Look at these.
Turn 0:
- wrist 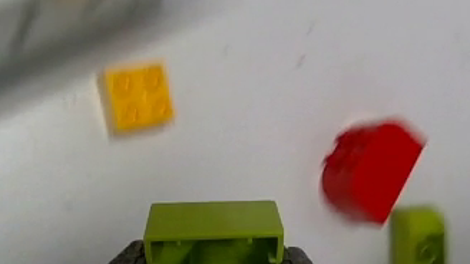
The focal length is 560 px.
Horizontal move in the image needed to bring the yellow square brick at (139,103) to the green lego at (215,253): right.
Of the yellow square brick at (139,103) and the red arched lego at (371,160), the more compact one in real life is the yellow square brick.
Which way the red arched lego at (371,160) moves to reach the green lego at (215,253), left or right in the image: left.
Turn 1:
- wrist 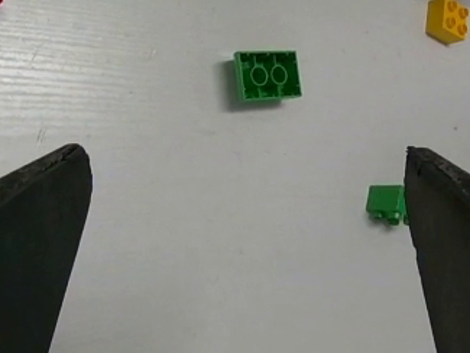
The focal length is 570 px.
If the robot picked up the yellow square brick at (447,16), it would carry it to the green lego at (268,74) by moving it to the left in the frame.
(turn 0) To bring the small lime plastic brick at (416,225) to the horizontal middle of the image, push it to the left.
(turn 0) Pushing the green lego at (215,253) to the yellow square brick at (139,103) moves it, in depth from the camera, farther
